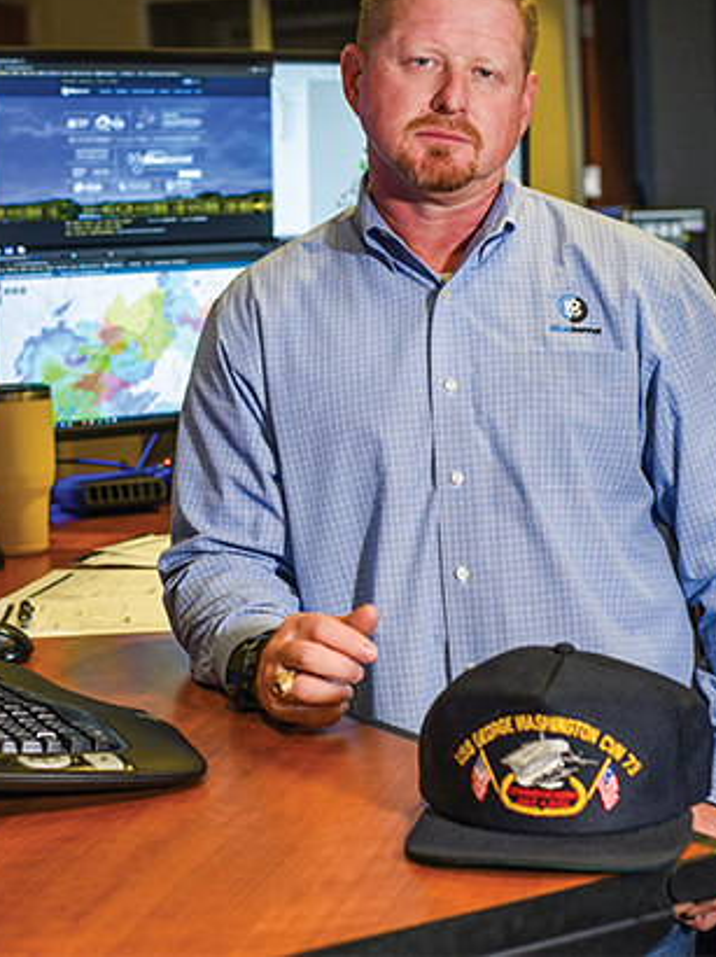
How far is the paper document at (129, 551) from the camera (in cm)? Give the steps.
Edge pixels: (78, 560), (159, 560)
Real size ≈ 11.4 cm
Apparent size = 159 - 78 = 81 px
Focal length ≈ 1460 px
Depth = focal length · real size / apparent size = 1460 · 11.4 / 81 = 205.5 cm
